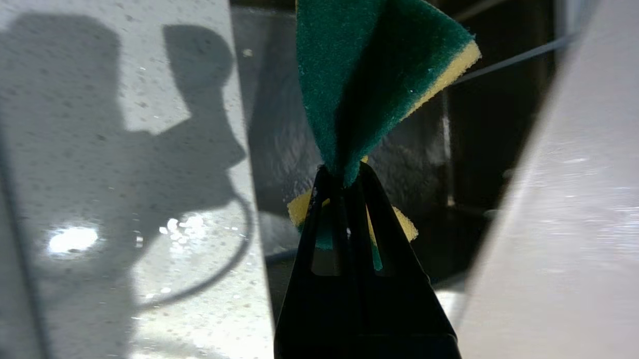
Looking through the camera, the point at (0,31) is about 0.196 meters away.
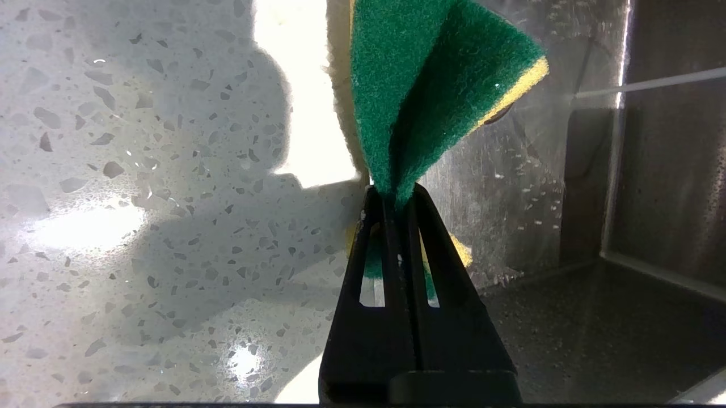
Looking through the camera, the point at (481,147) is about 0.425 meters away.
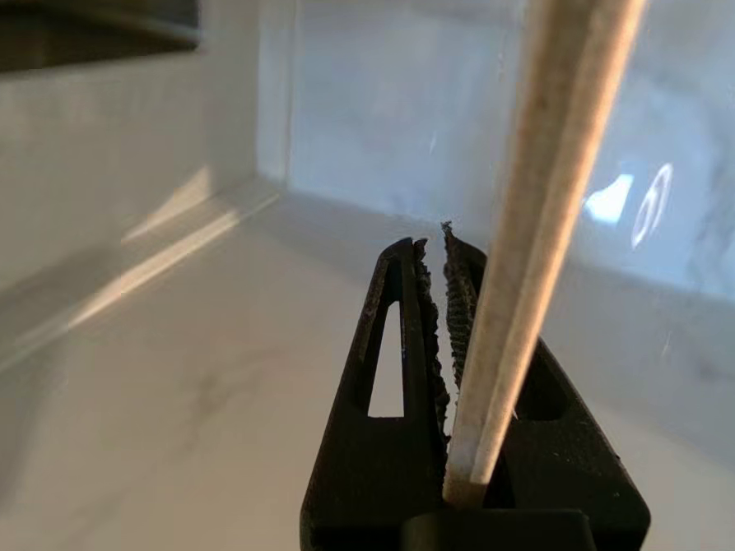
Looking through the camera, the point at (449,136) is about 0.615 meters away.
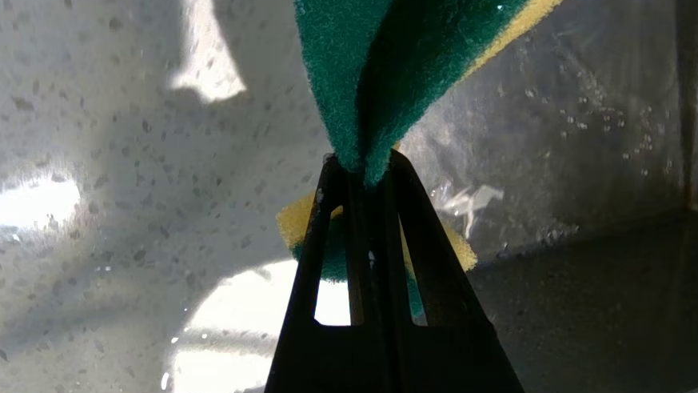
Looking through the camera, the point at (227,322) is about 0.181 meters away.
